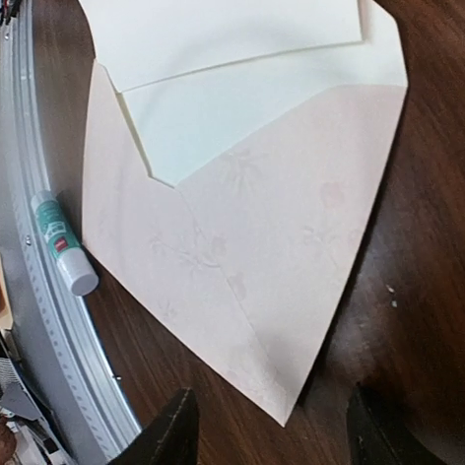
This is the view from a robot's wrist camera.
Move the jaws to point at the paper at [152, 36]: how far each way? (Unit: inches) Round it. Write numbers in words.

Two inches to the left; four inches up.

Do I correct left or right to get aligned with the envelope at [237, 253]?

Left.

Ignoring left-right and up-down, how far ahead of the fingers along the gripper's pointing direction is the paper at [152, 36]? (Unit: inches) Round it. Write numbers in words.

Three inches.

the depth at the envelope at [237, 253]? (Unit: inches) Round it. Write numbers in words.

Four inches.

